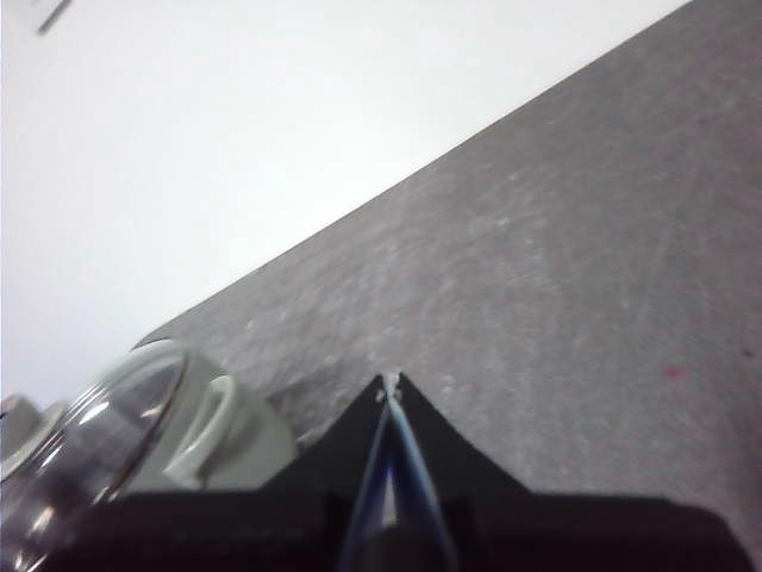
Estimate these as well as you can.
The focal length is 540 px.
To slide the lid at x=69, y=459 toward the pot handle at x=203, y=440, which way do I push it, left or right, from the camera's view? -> Right
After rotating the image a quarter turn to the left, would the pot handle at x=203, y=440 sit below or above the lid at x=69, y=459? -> Above
